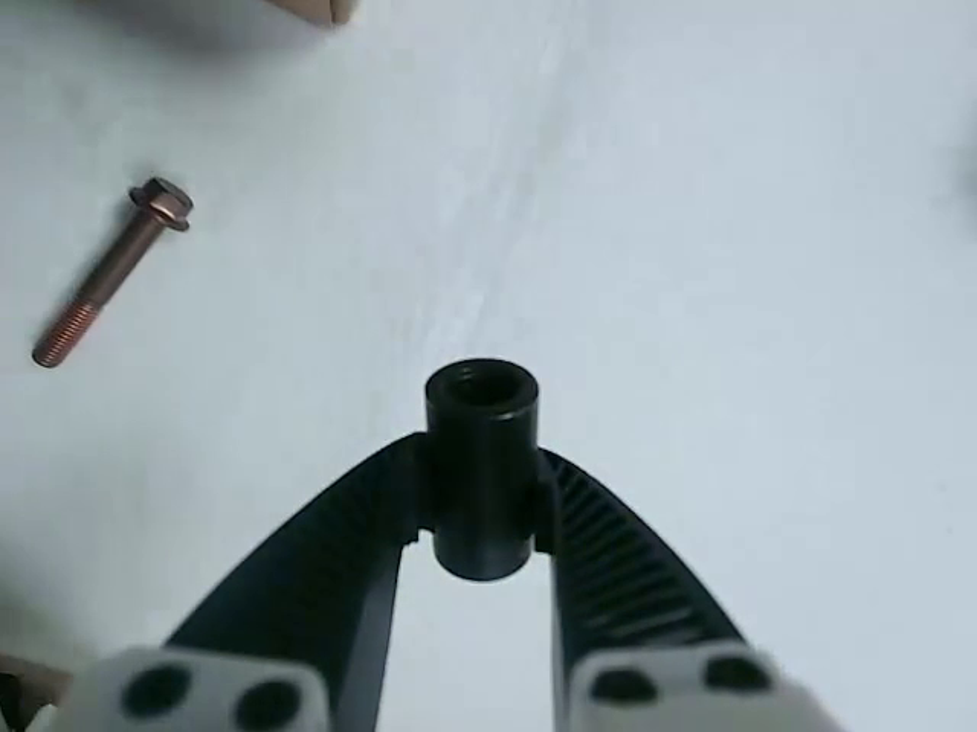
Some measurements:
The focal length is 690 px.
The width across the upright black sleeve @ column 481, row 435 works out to 2.0 cm.
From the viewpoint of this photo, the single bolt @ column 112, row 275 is 22.1 cm away.
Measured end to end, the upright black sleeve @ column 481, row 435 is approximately 4.2 cm.
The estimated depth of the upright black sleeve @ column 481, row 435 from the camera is 11.3 cm.
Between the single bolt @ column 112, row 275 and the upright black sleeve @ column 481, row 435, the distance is 16.7 cm.
